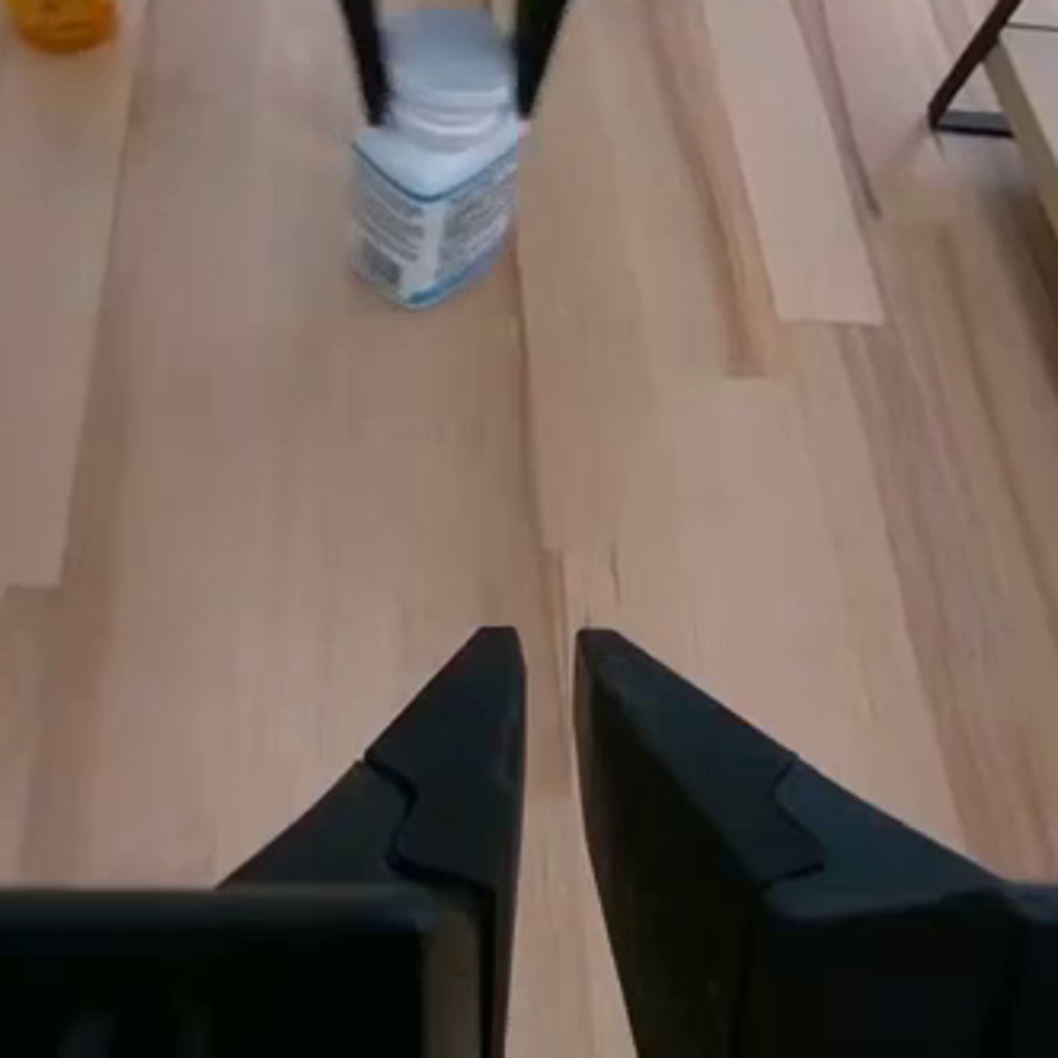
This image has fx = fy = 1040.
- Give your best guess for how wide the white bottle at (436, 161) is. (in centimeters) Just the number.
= 4.8
